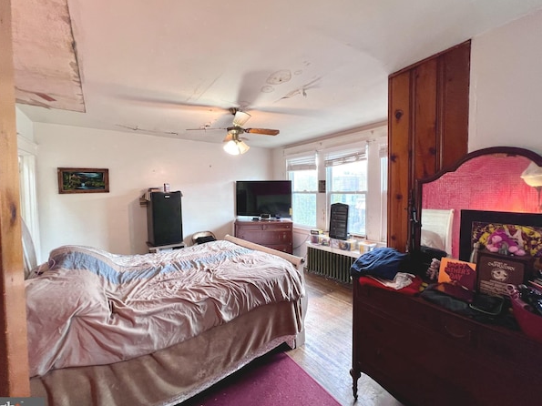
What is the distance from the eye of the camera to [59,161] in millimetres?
3162

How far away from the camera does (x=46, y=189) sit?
3.09 metres

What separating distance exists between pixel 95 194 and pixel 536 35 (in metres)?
4.56

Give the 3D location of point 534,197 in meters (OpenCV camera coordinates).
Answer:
(1.37, -0.03, 1.28)

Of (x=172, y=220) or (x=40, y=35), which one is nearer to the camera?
(x=40, y=35)

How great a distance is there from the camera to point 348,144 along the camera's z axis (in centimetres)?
378

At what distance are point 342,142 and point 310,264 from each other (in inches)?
83.6

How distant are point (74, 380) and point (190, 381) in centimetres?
65

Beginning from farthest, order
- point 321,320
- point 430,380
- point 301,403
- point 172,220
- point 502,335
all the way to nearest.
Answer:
point 172,220
point 321,320
point 301,403
point 430,380
point 502,335

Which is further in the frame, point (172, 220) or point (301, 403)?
point (172, 220)

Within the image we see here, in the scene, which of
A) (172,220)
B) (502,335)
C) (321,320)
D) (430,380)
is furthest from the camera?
(172,220)

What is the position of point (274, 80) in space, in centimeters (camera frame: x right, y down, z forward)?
(3, -102, 198)

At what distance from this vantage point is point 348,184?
3.91m

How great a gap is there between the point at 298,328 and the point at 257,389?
22.0 inches

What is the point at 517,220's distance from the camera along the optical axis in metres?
1.31

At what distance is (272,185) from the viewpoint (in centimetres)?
458

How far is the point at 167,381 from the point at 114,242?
2.78 metres

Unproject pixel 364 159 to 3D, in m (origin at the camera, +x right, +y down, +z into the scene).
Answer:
(1.40, -0.65, 3.61)

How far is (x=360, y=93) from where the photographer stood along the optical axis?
2.30 m

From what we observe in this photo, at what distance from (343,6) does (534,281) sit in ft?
5.32

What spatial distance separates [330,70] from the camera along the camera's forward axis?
1828mm

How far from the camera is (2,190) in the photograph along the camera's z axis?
17.7 inches

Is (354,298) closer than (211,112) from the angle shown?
Yes
